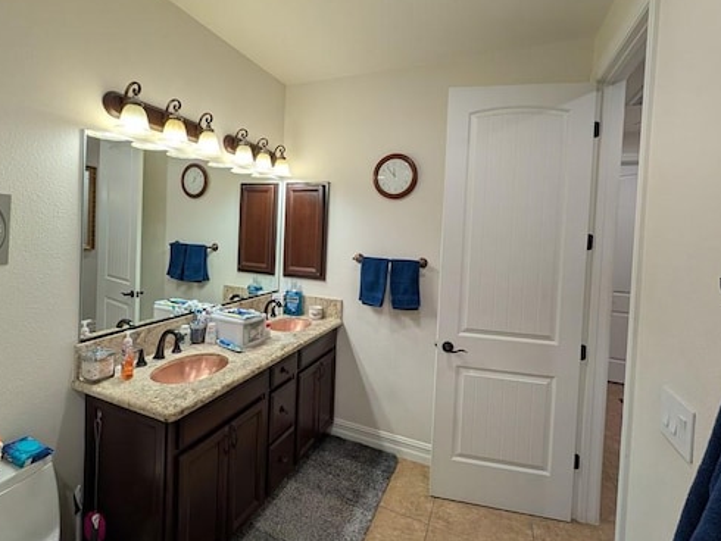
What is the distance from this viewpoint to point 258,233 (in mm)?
2679

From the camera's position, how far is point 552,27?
196cm

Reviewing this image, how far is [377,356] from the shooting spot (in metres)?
2.70

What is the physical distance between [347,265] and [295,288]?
46 cm

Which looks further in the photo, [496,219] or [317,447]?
[317,447]

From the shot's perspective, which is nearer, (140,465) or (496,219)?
(140,465)

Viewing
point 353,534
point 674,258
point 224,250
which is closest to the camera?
point 674,258

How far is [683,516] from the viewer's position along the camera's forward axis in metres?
0.72

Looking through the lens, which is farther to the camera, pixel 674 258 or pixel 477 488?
pixel 477 488

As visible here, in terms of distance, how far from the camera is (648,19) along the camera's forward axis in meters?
1.28

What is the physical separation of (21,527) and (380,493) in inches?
66.9

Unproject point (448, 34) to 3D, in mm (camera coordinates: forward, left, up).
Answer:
(2028, -481, 1329)

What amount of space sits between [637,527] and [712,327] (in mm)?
751

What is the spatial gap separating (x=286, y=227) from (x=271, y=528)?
1.83 m

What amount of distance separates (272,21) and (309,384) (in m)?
2.15

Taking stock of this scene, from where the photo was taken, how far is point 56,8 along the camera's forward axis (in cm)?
124

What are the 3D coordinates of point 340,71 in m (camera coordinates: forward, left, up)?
(2.49, 0.15, 1.40)

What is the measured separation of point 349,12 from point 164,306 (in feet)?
5.95

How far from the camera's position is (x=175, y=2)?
1.71m

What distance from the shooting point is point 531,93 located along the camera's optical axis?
1968 mm

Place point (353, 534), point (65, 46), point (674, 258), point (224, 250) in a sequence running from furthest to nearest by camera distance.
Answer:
point (224, 250)
point (353, 534)
point (65, 46)
point (674, 258)

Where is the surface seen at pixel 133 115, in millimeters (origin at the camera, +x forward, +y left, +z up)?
(1462, 971, 663)

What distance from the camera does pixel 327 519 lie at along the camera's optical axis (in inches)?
81.0
